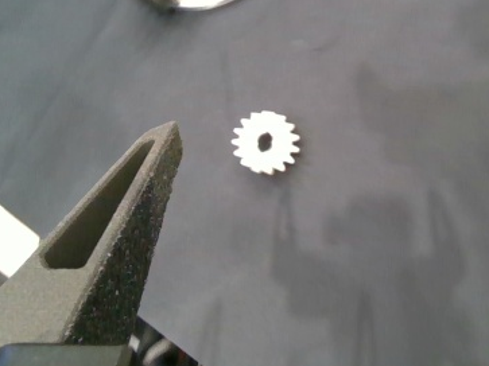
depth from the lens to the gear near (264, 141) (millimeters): 297
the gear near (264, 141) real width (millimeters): 41
